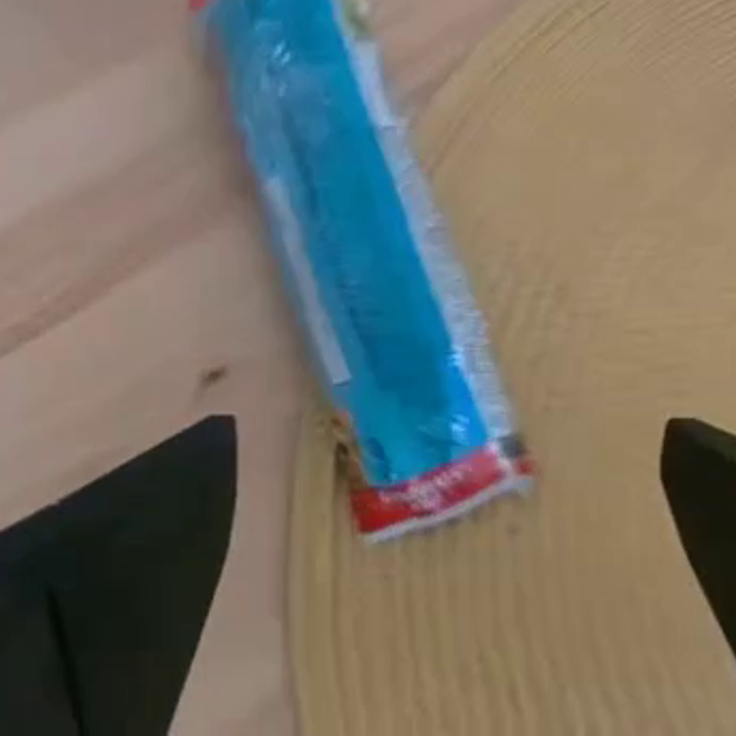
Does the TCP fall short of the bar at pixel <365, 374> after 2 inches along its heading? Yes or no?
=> No
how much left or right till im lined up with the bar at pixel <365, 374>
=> Left: 0.6 inches
